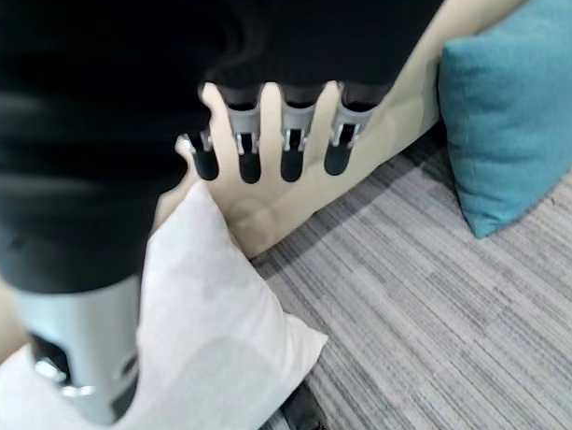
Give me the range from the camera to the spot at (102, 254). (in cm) 6.3
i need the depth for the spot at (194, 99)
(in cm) 6.4
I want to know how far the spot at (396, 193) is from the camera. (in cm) 71.6
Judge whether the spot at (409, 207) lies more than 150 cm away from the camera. No
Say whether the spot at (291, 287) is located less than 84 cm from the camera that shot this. Yes
